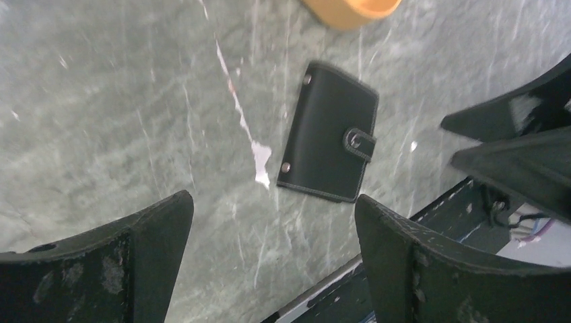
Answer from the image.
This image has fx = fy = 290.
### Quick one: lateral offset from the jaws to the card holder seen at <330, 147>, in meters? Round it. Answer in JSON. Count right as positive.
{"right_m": 0.04}

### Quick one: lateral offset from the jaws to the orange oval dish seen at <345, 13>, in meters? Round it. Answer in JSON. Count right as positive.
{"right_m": 0.05}

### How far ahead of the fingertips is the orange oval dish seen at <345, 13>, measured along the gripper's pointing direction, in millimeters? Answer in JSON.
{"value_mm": 145}

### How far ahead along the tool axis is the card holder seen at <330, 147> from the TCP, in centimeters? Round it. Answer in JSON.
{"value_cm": 8}

